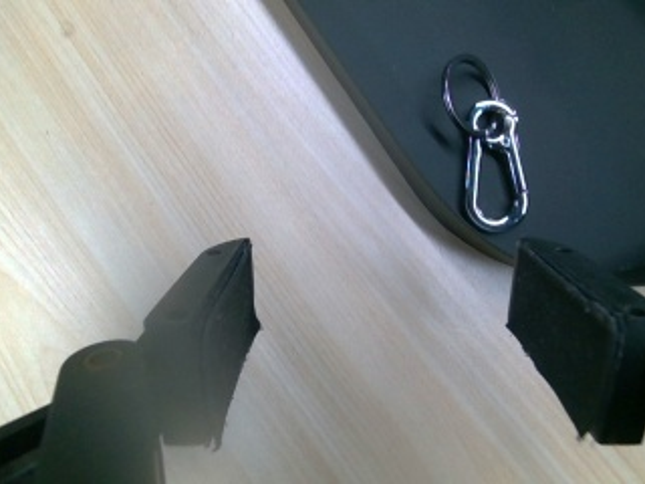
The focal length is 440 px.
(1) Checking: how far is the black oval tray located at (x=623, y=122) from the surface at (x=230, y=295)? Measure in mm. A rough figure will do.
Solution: 161 mm.
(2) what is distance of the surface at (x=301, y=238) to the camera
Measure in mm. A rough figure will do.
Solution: 169 mm.
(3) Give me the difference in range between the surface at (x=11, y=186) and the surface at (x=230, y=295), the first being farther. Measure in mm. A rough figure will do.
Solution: 90 mm.
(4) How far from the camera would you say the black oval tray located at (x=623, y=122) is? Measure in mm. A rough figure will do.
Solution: 160 mm.
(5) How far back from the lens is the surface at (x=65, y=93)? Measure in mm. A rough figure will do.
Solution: 177 mm.
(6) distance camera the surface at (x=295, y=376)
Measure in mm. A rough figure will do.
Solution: 169 mm.
